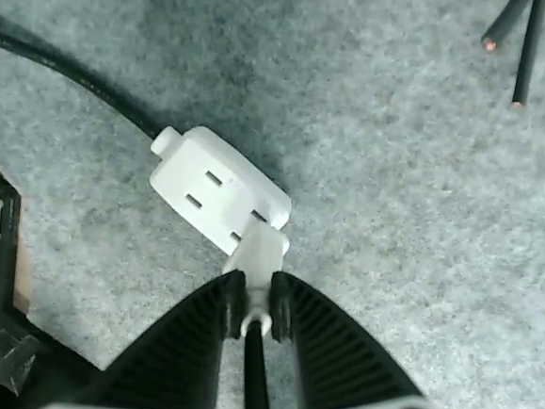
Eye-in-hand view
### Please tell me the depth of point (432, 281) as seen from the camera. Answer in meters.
0.187m

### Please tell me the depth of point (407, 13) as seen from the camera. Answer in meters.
0.148m

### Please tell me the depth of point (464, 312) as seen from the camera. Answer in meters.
0.192m

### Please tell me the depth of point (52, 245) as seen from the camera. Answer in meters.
0.185m

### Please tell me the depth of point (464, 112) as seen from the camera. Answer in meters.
0.160m

